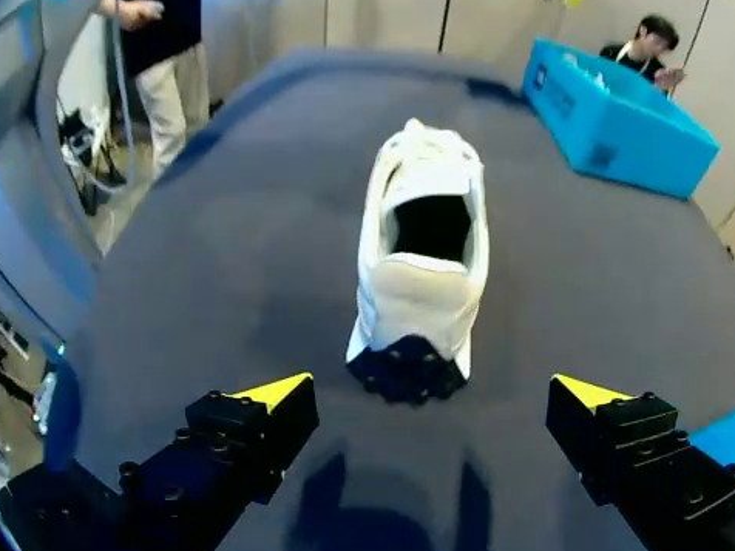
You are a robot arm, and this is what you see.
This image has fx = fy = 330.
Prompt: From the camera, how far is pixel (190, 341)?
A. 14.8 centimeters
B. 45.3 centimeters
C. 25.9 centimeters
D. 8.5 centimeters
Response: C

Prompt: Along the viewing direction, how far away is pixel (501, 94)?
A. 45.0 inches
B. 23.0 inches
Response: B

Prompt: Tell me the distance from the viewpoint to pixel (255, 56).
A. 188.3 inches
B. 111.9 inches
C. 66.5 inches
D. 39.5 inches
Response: C

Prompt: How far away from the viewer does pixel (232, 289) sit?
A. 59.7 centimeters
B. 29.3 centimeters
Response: B

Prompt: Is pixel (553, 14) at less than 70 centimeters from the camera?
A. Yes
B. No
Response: B

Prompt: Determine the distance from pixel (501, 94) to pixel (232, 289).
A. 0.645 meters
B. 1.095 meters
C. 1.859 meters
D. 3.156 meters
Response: A

